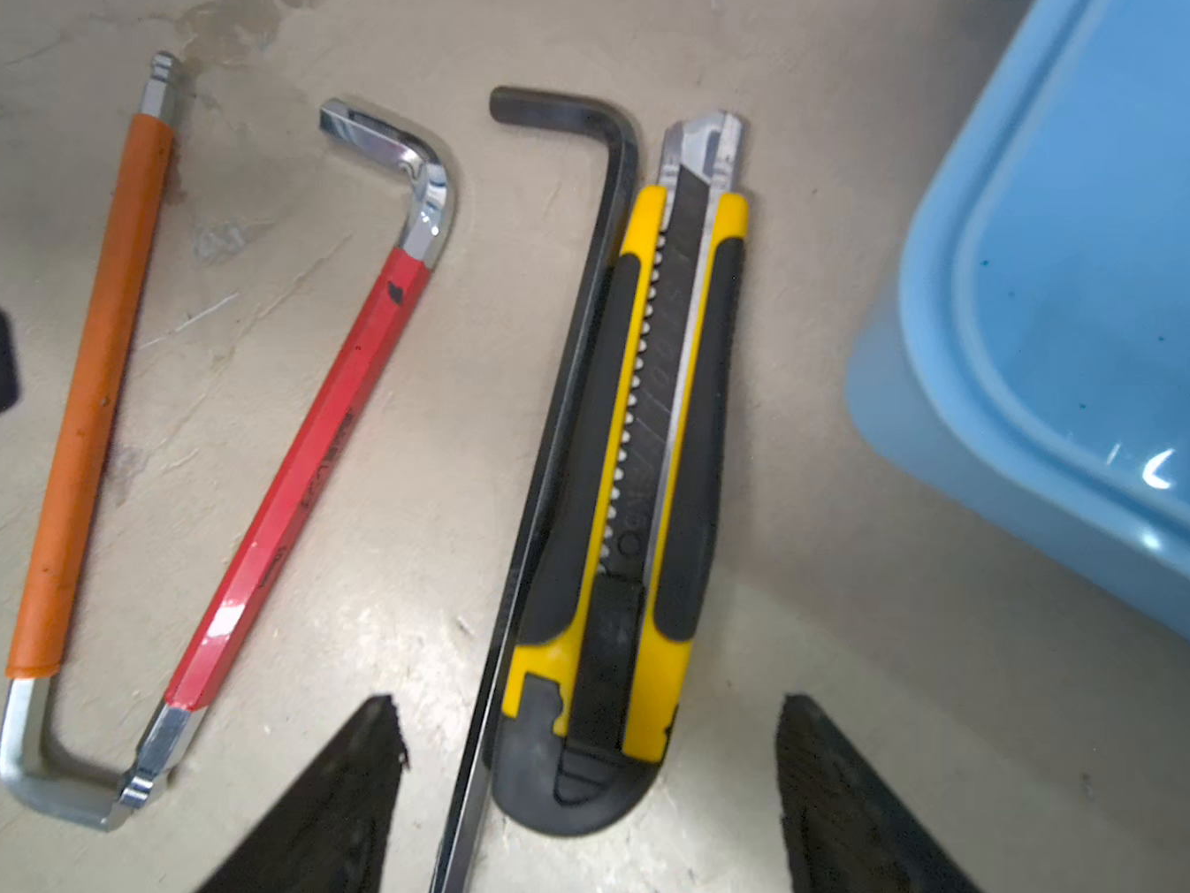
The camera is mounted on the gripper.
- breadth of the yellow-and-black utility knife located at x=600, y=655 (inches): 1.4
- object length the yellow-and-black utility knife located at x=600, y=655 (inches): 6.4
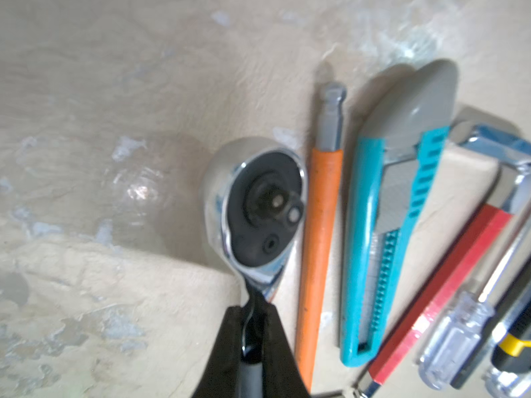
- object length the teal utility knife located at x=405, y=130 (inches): 5.2
